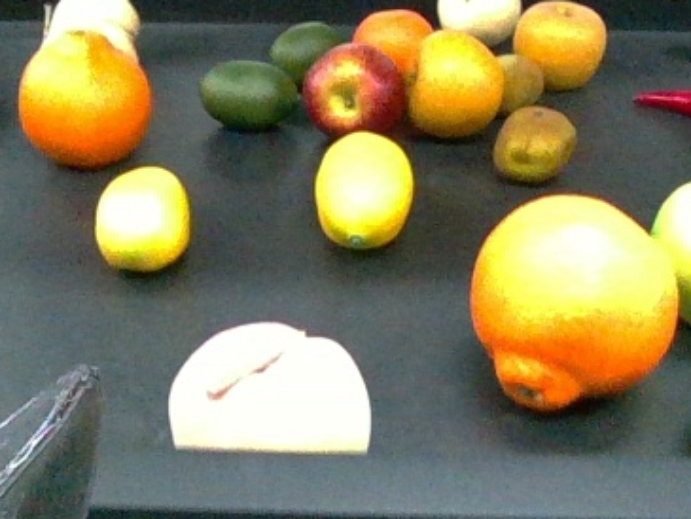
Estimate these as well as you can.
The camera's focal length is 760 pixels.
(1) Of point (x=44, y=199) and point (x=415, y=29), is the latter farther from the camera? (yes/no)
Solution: Yes.
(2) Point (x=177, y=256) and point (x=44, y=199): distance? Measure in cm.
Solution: Roughly 13.5 cm in a straight line.
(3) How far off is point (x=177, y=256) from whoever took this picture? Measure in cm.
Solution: It's 48.5 cm away.
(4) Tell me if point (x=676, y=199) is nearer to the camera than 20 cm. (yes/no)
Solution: No.
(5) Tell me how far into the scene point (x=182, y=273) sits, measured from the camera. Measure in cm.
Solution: I'd say 47.1 cm.
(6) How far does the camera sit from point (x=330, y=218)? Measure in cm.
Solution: About 48.0 cm.
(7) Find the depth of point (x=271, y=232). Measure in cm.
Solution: Its depth is about 51.3 cm.
